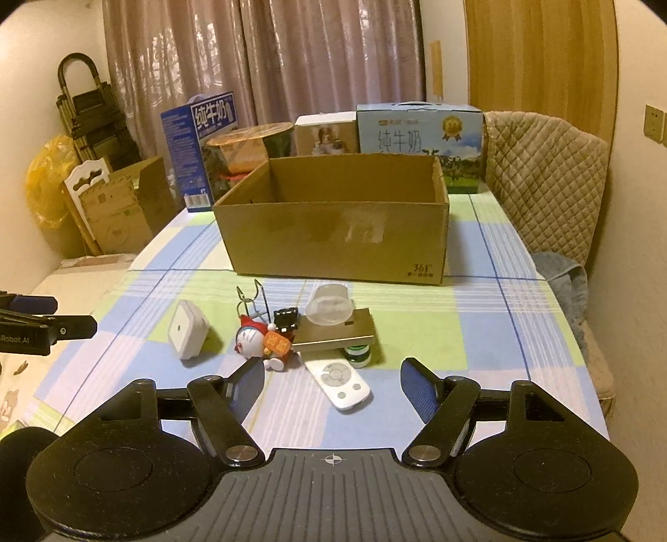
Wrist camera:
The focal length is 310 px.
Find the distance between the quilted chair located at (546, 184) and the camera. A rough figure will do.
657 millimeters from the camera.

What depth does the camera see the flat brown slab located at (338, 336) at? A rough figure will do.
The depth is 333 millimeters.

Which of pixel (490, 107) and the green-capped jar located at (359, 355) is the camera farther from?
I'd go with pixel (490, 107).

